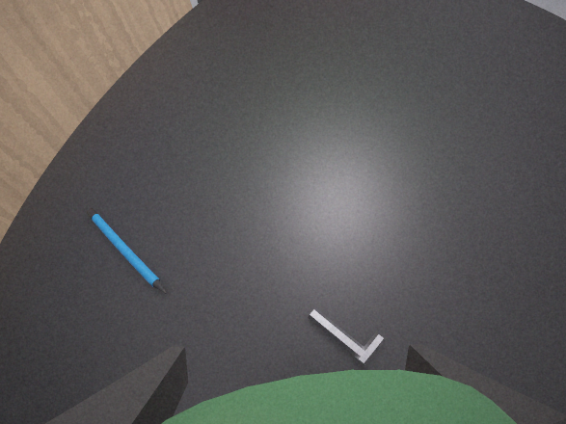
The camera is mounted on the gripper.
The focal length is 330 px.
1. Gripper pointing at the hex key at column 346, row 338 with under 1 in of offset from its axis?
no
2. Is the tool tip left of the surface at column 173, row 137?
no
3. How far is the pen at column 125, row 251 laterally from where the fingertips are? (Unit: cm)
left by 13.7 cm
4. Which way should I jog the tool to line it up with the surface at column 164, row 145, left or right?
left
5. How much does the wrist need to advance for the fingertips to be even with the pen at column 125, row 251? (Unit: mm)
153 mm
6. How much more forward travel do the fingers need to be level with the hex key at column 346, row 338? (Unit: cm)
9.7 cm
